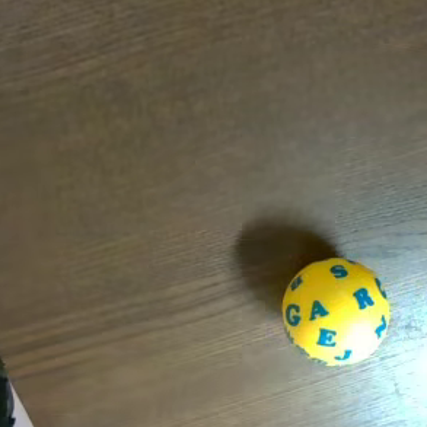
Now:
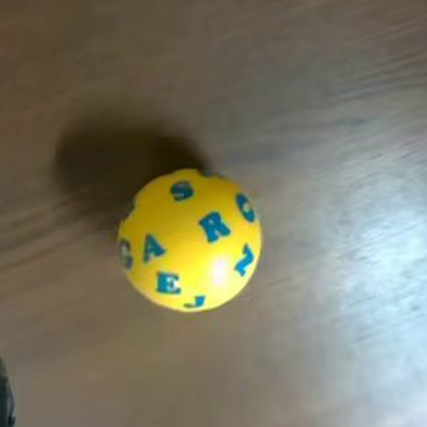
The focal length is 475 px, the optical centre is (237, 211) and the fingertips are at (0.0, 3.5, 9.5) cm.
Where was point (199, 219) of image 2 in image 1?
[353, 292]
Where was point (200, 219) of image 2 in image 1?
[354, 292]
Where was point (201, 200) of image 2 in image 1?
[354, 279]
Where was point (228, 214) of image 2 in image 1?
[372, 291]
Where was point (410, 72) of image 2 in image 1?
out of view
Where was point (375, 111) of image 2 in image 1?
out of view
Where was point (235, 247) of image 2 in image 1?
[376, 315]
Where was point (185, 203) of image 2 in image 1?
[342, 280]
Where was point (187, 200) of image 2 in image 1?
[343, 278]
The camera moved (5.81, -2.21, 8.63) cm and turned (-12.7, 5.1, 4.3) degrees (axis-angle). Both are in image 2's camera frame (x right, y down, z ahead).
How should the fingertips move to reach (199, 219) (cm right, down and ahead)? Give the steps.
Match in image 1: (353, 292)
Lens distortion: small
With the camera's turn undone = (353, 292) rotated by (12.7, -5.1, -4.3) degrees = (310, 178)
Shift in x = 310 - 199 = 111 px
Pixels from centre = 310 - 237 = 73 px
Depth = (focal length × move right - pixels from centre × move ahead) / shift = (475 × 5.81 - 73 × 8.63) / 111 = (2759.75 - 629.99) / 111 = 2129.76 / 111 = 19.2 cm
Right of the camera = (x - centre x) × depth / focal length = (199 - 237) × 19.2 / 475 = -1.5 cm
Down from the camera = (y - centre y) × depth / focal length = (219 - 211) × 19.2 / 475 = 0.3 cm
Offset = (right, down, depth) - fingertips = (-1.5, 0.3, 19.2) - (0.0, 3.5, 9.5) = (-1.5, -3.2, 9.7) cm
Between the fingers? no
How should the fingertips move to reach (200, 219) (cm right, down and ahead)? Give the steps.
Match in image 1: (354, 292)
Lens distortion: small
With the camera's turn undone = (354, 292) rotated by (12.7, -5.1, -4.3) degrees = (311, 178)
Shift in x = 311 - 200 = 111 px
Pixels from centre = 311 - 237 = 74 px
Depth = (focal length × move right - pixels from centre × move ahead) / shift = (475 × 5.81 - 74 × 8.63) / 111 = (2759.75 - 638.62) / 111 = 2121.13 / 111 = 19.1 cm
Right of the camera = (x - centre x) × depth / focal length = (200 - 237) × 19.1 / 475 = -1.5 cm
Down from the camera = (y - centre y) × depth / focal length = (219 - 211) × 19.1 / 475 = 0.3 cm
Offset = (right, down, depth) - fingertips = (-1.5, 0.3, 19.1) - (0.0, 3.5, 9.5) = (-1.5, -3.2, 9.6) cm
Between the fingers? no
